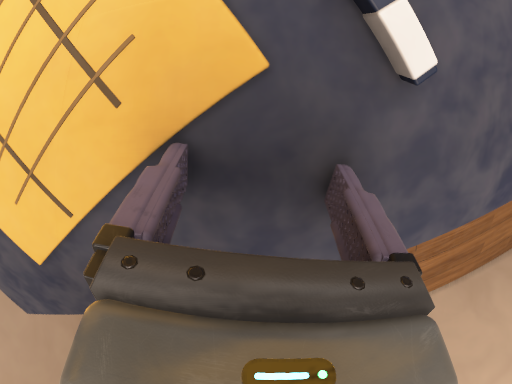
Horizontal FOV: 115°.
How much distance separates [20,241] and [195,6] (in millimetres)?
273

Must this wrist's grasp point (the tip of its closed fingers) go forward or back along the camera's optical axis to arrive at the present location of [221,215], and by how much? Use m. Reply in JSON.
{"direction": "forward", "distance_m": 0.019}

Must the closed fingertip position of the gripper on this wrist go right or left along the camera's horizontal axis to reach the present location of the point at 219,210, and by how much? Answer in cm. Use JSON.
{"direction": "left", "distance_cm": 2.7}

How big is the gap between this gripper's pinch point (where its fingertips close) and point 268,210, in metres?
0.030

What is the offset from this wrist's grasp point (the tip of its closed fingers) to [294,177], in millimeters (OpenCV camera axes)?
(21, 2, 4)

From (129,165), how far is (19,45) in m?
0.115

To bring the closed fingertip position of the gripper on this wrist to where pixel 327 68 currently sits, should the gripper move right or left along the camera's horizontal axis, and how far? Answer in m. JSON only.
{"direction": "right", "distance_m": 0.035}

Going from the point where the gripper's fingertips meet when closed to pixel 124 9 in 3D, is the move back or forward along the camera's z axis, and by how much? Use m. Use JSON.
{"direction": "back", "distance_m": 0.059}

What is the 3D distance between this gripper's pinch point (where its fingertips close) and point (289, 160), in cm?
1.9

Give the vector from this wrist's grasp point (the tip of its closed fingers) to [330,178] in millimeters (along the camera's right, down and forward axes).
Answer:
(45, 3, 5)

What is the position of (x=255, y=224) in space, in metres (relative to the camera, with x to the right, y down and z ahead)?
(0.000, 0.023, 0.178)

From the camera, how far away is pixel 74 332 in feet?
3.641

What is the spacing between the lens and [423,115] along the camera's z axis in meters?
0.134

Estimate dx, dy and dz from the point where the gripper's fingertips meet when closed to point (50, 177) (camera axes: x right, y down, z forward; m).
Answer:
(-0.154, 0.000, -0.008)

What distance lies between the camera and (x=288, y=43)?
0.113 m

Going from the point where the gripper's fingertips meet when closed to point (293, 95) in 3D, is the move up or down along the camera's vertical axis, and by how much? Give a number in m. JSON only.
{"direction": "up", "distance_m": 0.040}

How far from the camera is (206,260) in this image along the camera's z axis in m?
0.064

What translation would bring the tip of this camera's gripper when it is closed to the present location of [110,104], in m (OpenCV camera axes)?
(-0.084, -0.038, -0.031)

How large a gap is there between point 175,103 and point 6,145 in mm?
148

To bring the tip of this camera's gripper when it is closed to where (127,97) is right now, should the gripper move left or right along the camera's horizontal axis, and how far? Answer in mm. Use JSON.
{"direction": "left", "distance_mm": 73}
